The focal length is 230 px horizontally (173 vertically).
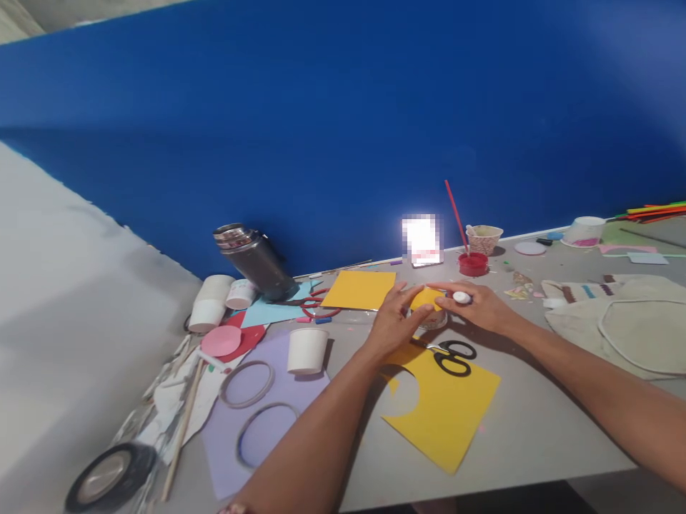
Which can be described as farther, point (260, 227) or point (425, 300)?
point (260, 227)

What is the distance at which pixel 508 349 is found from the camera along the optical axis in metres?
0.314

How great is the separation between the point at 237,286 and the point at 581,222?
811mm

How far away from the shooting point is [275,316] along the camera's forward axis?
1.721 ft

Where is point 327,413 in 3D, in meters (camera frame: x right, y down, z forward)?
(-0.017, 0.236, 0.263)

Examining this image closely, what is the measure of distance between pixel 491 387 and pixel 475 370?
0.030 meters

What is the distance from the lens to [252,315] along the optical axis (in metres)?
0.546

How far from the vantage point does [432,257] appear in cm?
54.5

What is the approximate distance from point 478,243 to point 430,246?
0.110 meters

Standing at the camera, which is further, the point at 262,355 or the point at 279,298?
the point at 279,298

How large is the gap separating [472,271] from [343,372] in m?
0.365

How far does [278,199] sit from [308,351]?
95.1 cm

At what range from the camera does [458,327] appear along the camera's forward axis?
37.0 cm

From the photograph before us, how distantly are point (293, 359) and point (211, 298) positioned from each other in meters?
0.314

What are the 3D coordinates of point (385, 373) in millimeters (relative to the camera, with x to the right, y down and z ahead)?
(65, 236, 340)

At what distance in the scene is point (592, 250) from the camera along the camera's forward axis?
43.5 cm

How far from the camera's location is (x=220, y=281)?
2.021 ft

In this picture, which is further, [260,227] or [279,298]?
[260,227]

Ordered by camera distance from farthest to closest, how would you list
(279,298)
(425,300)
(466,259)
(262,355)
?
(279,298), (466,259), (262,355), (425,300)

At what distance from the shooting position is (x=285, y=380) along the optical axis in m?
0.383

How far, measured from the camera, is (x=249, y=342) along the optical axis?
475mm

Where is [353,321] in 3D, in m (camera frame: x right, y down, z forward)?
(0.022, 0.171, 0.454)

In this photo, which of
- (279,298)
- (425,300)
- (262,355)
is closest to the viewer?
(425,300)
